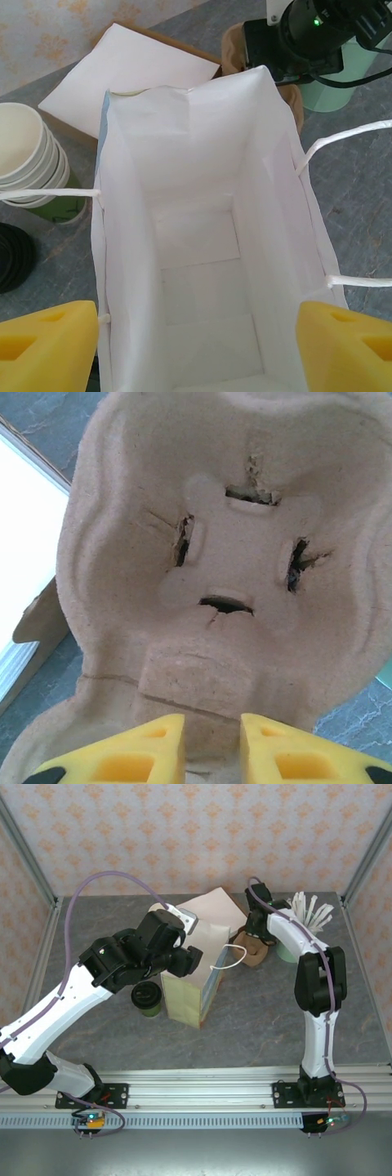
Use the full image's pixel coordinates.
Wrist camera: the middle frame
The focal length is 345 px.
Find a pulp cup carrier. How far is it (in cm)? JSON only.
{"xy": [236, 541], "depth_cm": 13.6}
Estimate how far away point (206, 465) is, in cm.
12.3
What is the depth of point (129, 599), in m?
0.112
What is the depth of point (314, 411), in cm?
9.8
